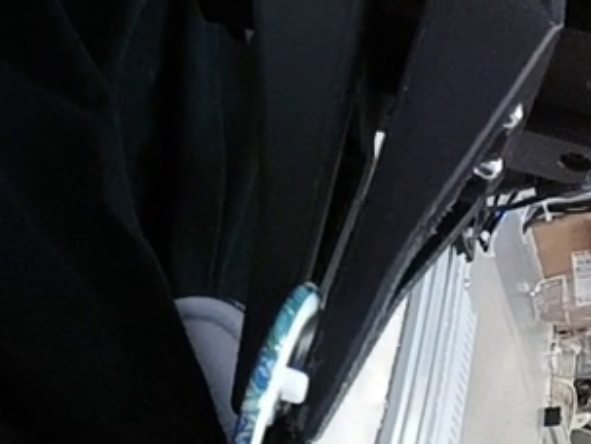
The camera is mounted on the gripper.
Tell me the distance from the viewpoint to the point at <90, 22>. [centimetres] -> 22.3cm
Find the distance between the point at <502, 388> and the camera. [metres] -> 0.711m
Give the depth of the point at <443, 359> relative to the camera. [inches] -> 21.6in
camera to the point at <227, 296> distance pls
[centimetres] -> 26.7cm
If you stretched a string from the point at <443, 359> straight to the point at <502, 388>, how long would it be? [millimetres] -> 205mm
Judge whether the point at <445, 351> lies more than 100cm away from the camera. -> no
